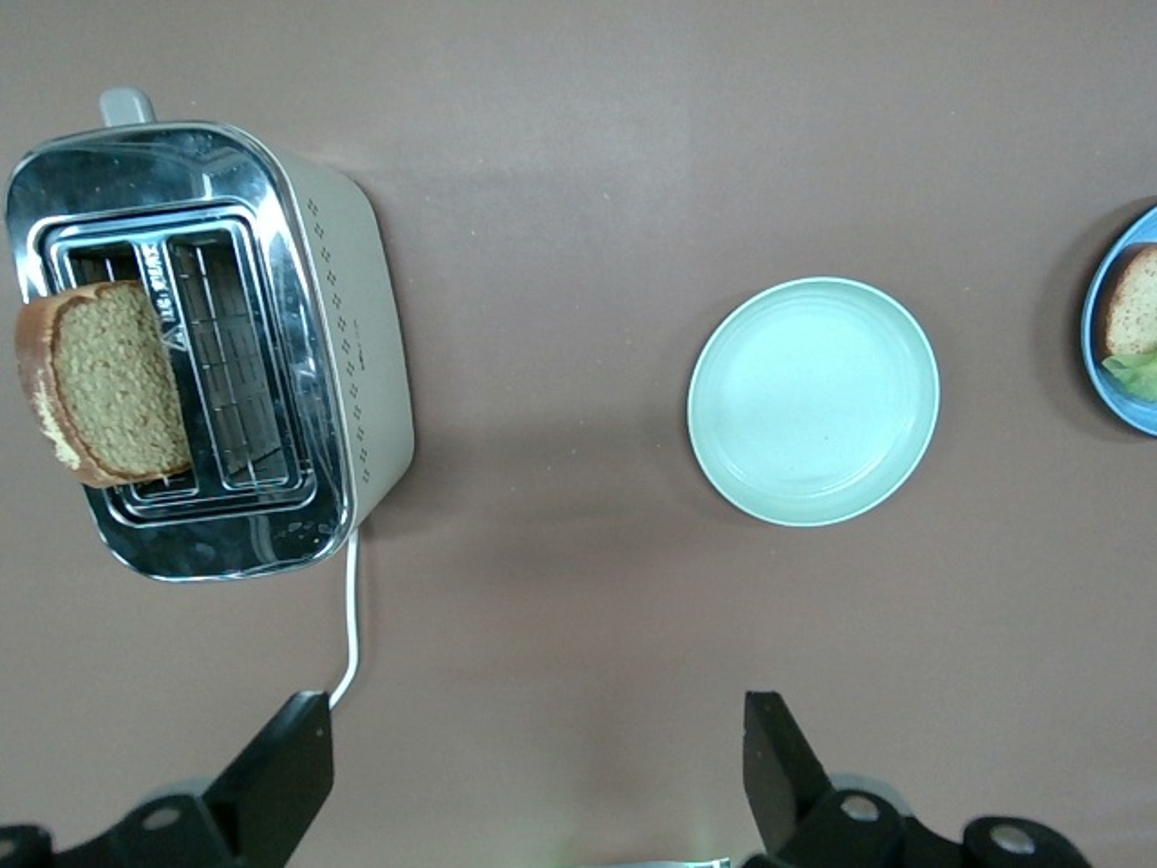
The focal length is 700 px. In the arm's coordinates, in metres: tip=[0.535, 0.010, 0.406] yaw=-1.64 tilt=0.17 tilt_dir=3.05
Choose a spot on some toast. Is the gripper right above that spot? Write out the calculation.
Toast: at (114, 380)
Spot straight below the gripper: (572, 386)
Offset right in the picture ≈ -0.234 m
Offset up in the picture ≈ 0.046 m
Picture right, in the arm's axes = (cos(yaw), sin(yaw)) = (cos(-1.64), sin(-1.64)) = (-0.069, -0.998)
Picture up, in the arm's axes = (-sin(yaw), cos(yaw)) = (0.998, -0.069)
Move = offset right · picture right + offset up · picture up = -0.234 · (-0.069, -0.998) + 0.046 · (0.998, -0.069) = (0.062, 0.230) m
New position = tip + move = (0.535, 0.010) + (0.062, 0.230) = (0.597, 0.240) m
Length of the move = √(0.062² + 0.230²) = 0.238 m
Lined up (within 0.02 m)? 0.238 ≥ 0.02, so no
